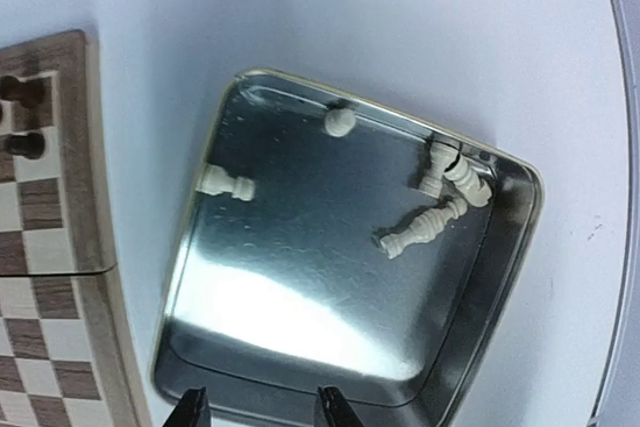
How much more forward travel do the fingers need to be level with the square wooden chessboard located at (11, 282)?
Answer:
About 11.3cm, forward only.
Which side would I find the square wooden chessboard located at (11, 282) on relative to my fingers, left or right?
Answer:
That's left.
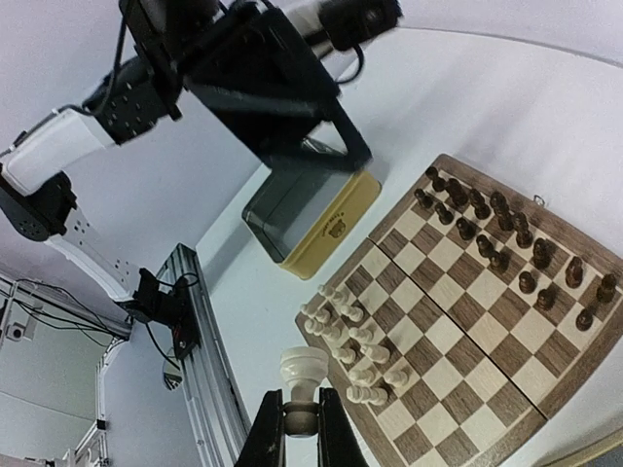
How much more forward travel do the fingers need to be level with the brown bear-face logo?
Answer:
About 35.0cm, forward only.
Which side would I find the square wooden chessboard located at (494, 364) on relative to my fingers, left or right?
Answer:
That's right.
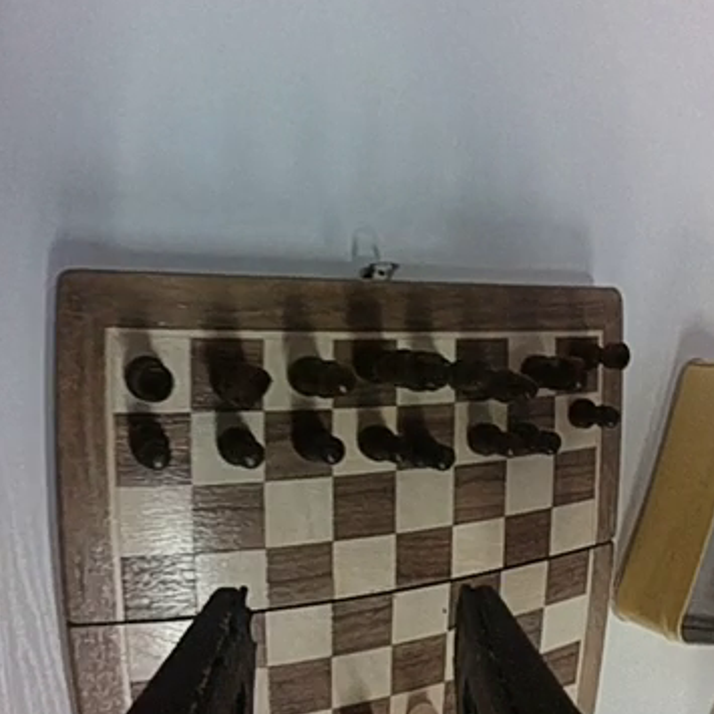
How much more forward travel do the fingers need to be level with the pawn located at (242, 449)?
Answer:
About 13.8cm, forward only.
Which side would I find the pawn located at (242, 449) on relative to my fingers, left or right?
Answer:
That's left.
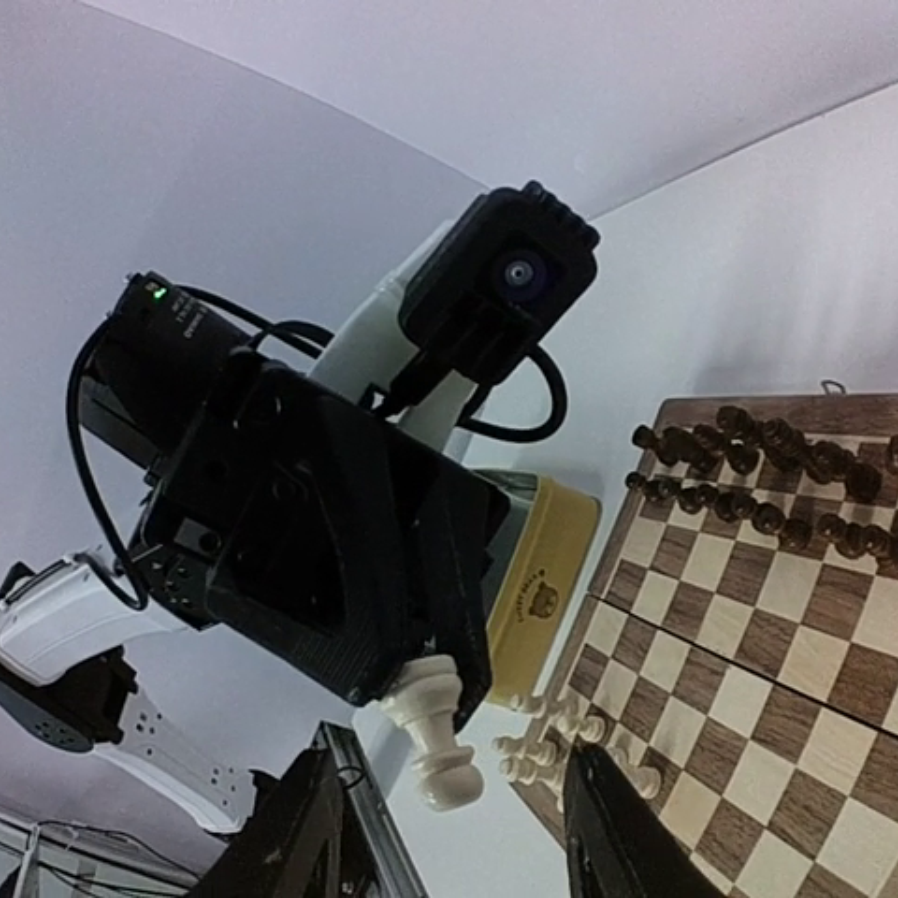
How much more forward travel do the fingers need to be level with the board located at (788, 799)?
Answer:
About 6.8cm, forward only.
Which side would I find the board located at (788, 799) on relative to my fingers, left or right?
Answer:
That's right.
